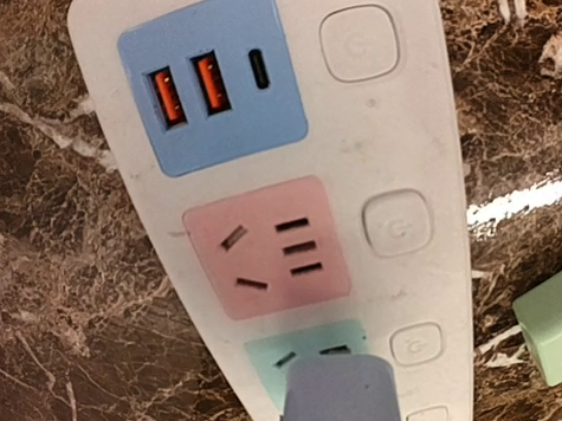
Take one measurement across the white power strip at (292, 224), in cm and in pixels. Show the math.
Actual size ≈ 7.6 cm
Edge pixels: (154, 244), (464, 200)
Size in pixels = √((464 − 154)² + (244 − 200)²) = 313 px
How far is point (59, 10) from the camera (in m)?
0.086
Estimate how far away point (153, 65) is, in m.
0.072
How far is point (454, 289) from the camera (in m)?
0.107
